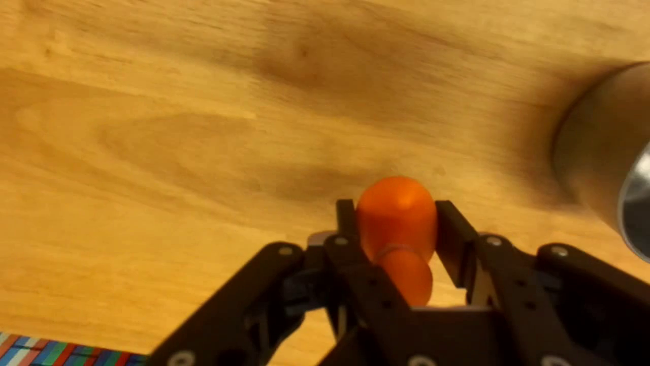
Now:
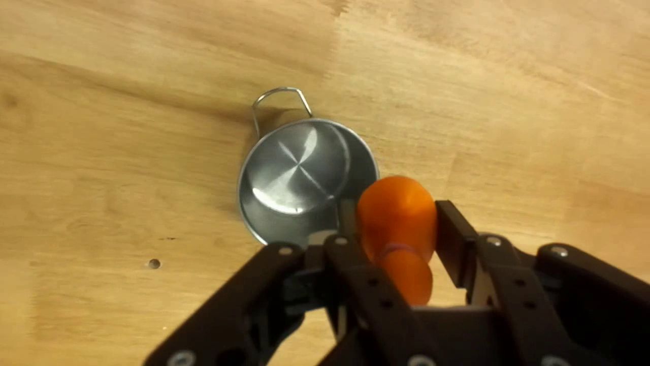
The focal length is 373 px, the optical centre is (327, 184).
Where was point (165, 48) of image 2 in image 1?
out of view
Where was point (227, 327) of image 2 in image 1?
on the gripper
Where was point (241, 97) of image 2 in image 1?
[580, 45]
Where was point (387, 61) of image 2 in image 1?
out of view
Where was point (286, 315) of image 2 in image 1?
on the gripper
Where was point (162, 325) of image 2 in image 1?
hidden
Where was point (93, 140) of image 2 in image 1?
[382, 101]
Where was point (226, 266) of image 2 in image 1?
hidden
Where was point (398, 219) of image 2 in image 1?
moved
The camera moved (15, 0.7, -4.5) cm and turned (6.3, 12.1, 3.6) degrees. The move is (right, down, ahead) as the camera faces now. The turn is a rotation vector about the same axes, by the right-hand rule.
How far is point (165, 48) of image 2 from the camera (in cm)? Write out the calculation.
Match in image 1: out of view, so can't triangulate
Depth by eye: about 25.6 cm
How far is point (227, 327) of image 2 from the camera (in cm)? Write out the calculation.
Match in image 1: it moves with the camera, so can't triangulate
Depth by eye: about 8.7 cm
